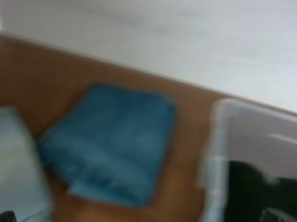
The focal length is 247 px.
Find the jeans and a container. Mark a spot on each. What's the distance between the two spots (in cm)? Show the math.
Jeans: at (110, 143), depth: about 40.5 cm
Container: at (291, 124), depth: about 38.7 cm
Gap in the image plane: about 29.1 cm
Depth gap = 40.5 - 38.7 = 1.8 cm
Straight-line distance = sqrt(gap in the image plane^2 + depth gap^2) = sqrt(29.1^2 + 1.8^2) = 29.2 cm
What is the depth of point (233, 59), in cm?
59.2
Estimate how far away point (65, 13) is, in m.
0.63
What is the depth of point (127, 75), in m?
0.65
